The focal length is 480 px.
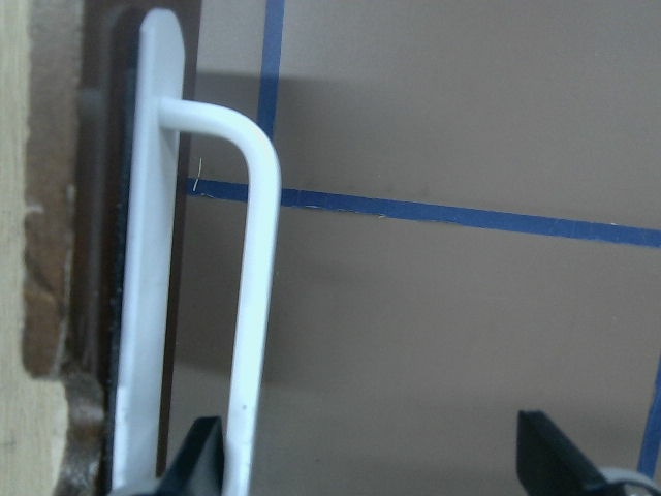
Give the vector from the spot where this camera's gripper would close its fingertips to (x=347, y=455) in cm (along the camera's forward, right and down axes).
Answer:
(12.8, -0.4, 6.6)

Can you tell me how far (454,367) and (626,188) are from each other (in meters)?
0.136

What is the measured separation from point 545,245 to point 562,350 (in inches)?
2.42

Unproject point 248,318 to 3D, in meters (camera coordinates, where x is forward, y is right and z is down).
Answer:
(0.146, -0.027, 0.022)

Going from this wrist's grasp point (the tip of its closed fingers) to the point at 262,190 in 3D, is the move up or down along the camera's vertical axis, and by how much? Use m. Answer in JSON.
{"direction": "up", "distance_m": 0.077}

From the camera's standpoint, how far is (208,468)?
124 millimetres

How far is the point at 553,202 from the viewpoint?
262 mm

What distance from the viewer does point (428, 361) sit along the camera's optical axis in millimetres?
277

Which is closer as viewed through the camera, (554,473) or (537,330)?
(554,473)

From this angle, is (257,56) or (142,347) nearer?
(142,347)

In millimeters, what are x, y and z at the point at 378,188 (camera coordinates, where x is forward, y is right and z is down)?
(267, 23, -32)

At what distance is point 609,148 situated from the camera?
10.11 inches

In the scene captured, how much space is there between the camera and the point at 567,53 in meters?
0.253

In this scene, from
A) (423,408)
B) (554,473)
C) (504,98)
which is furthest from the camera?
(423,408)

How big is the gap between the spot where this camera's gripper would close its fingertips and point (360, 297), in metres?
0.120

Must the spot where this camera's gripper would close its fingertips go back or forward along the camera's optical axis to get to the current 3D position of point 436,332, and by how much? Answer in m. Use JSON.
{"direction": "forward", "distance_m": 0.115}

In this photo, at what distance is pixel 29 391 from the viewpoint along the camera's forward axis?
0.129 m

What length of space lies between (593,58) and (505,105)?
0.051m

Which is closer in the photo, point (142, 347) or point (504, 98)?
point (142, 347)

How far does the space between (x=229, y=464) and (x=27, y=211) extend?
87 mm

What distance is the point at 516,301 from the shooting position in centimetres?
27.0

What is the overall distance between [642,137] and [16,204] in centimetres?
28.4

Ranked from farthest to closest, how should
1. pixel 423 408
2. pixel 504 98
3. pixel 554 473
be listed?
pixel 423 408
pixel 504 98
pixel 554 473

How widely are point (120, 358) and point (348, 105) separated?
7.12 inches

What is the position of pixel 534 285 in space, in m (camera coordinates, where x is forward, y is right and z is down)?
(0.268, 0.111, 0.023)

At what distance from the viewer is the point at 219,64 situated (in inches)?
10.41

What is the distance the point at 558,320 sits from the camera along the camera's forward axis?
0.885ft
